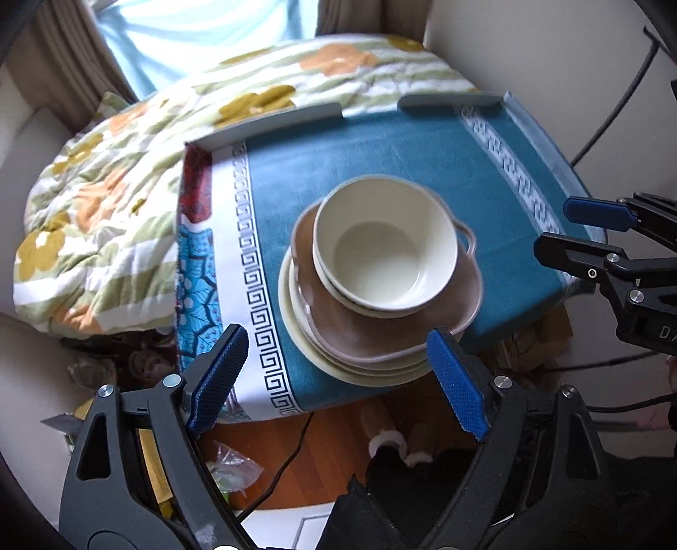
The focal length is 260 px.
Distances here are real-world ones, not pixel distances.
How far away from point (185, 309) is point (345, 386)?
0.210 metres

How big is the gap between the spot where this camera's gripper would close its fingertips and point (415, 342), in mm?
104

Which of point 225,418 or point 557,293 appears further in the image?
point 557,293

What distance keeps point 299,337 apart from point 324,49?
3.659 ft

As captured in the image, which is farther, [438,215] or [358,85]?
[358,85]

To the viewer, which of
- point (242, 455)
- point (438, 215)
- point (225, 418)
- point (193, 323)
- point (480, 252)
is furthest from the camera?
point (242, 455)

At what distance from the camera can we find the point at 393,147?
1.248ft

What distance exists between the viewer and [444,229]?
21.0 centimetres

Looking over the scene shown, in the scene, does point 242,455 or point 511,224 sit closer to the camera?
point 511,224

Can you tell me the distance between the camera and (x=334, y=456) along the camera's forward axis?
0.786 meters

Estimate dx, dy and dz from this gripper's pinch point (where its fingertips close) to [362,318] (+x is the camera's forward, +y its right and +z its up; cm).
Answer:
(8.8, 2.1, -1.6)

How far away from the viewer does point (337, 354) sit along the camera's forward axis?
0.183 m

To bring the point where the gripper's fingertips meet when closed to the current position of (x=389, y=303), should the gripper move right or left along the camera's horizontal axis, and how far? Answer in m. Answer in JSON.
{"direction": "right", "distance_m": 0.045}

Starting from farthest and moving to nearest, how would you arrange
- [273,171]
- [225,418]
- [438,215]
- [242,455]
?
[242,455] > [273,171] > [225,418] > [438,215]

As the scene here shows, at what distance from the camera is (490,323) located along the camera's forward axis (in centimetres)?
27.0

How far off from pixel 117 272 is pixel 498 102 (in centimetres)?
100.7

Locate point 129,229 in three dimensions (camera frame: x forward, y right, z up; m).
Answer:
(0.554, -0.590, 0.082)

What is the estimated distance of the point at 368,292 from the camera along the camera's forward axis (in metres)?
0.228

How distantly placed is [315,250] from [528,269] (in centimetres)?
30.2

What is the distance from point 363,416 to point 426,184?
835 mm

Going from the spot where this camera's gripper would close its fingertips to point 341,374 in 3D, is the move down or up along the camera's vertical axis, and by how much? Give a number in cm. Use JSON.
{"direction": "down", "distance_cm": 7.1}

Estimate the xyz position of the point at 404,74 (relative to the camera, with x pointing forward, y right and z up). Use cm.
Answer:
(78.8, 24.9, 70.5)

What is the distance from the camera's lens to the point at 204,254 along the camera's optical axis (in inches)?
12.39

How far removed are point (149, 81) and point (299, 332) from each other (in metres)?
1.677

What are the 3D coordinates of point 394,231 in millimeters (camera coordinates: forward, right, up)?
(252, 54, 27)

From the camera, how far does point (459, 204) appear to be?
13.27 inches

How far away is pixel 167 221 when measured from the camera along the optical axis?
53.0cm
